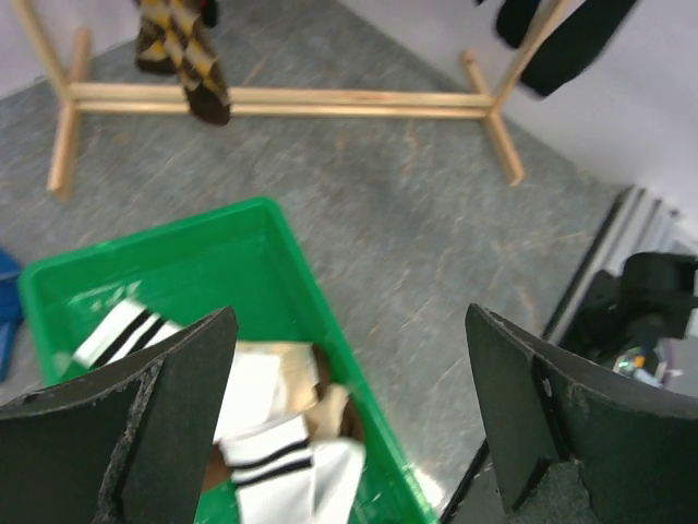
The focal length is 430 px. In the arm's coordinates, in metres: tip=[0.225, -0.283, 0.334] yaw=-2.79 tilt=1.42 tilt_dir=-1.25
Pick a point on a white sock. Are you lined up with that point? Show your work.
White sock: pixel (269, 459)
Spot straight below the gripper: (294, 439)
Offset right in the picture ≈ -0.021 m
Offset up in the picture ≈ -0.016 m
Picture right, in the arm's axes = (cos(yaw), sin(yaw)) = (cos(-2.79), sin(-2.79)) = (-0.939, -0.344)
Picture up, in the arm's axes = (-sin(yaw), cos(yaw)) = (0.344, -0.939)
Move = offset right × picture right + offset up × picture up = -0.021 × (-0.939, -0.344) + (-0.016) × (0.344, -0.939) = (0.014, 0.022) m
Target = tip + move = (0.225, -0.283) + (0.014, 0.022) = (0.239, -0.261) m
Distance to move = √(0.014² + 0.022²) = 0.026 m
Lined up (within 0.02 m)? 0.026 ≥ 0.02, so no
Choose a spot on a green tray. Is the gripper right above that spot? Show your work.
Green tray: pixel (233, 255)
Spot straight below the gripper: (294, 439)
Offset right in the picture ≈ -0.082 m
Offset up in the picture ≈ 0.200 m
Picture right, in the arm's axes = (cos(yaw), sin(yaw)) = (cos(-2.79), sin(-2.79)) = (-0.939, -0.344)
Picture up, in the arm's axes = (-sin(yaw), cos(yaw)) = (0.344, -0.939)
Move = offset right × picture right + offset up × picture up = -0.082 × (-0.939, -0.344) + 0.200 × (0.344, -0.939) = (0.146, -0.160) m
Target = tip + move = (0.225, -0.283) + (0.146, -0.160) = (0.371, -0.443) m
Distance to move = √(0.146² + (-0.160)²) = 0.217 m
Lined up (within 0.02 m)? 0.217 ≥ 0.02, so no
